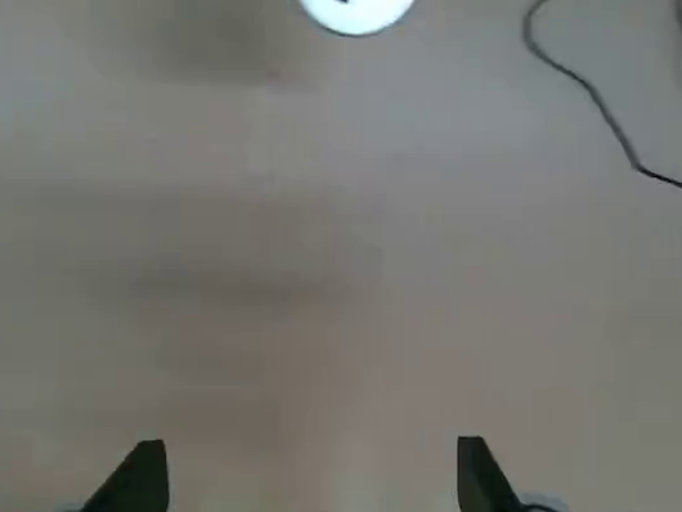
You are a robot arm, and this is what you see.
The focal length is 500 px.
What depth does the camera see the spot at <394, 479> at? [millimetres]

That's 669 mm.

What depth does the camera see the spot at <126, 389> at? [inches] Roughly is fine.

About 26 in from the camera.

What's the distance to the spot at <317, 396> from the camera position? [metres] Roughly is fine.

About 0.65 m from the camera.

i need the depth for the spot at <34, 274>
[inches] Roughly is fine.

The depth is 25 in.

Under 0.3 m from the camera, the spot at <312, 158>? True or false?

false

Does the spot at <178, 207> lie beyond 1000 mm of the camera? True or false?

false

